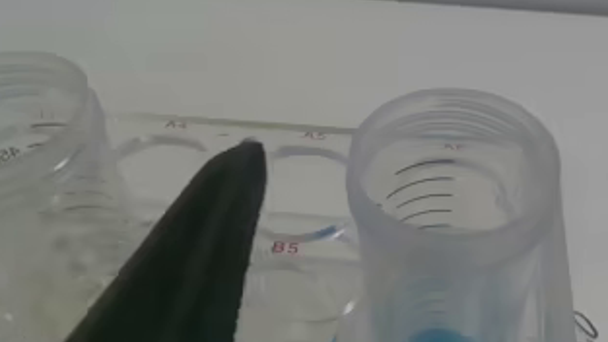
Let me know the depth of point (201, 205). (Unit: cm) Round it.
The depth is 10 centimeters.
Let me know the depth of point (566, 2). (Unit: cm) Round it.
The depth is 32 centimeters.
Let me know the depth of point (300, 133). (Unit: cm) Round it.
The depth is 27 centimeters.
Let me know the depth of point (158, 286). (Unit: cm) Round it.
The depth is 9 centimeters.
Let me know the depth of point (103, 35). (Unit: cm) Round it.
The depth is 33 centimeters.
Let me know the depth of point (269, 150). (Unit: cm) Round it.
The depth is 27 centimeters.
